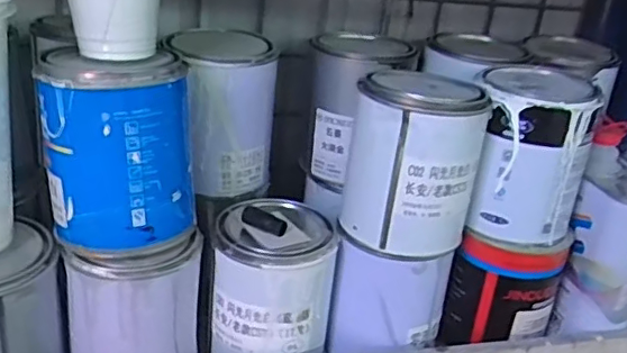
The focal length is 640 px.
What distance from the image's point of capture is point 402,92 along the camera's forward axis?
504mm

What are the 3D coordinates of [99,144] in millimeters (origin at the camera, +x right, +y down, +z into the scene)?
(-144, -22, 435)

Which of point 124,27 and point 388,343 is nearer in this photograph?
point 124,27

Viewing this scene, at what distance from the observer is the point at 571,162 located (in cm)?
52.2

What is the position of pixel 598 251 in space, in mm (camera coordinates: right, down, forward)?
(255, 67, 577)

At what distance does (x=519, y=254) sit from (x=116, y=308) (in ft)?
1.097

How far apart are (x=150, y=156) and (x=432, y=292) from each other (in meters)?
0.258

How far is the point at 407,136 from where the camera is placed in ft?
1.568

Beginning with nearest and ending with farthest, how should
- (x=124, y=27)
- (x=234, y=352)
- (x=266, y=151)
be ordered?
(x=124, y=27), (x=234, y=352), (x=266, y=151)

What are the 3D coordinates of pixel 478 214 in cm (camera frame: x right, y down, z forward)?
(14.4, 3.3, 56.4)

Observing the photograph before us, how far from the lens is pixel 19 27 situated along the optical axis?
544 mm

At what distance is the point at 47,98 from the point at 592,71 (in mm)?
484

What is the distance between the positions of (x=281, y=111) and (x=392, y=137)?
272mm

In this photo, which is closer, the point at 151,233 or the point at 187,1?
the point at 151,233

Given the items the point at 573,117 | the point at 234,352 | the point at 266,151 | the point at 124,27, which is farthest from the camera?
the point at 266,151

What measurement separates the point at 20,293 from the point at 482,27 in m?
0.534

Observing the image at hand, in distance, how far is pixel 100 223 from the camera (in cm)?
46.2

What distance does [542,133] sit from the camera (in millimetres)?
536

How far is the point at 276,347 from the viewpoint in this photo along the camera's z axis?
53.5 cm

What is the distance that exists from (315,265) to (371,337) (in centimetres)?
10.3

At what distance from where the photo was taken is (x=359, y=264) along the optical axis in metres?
0.545

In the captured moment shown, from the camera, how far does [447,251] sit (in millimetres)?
537

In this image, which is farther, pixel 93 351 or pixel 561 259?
pixel 561 259
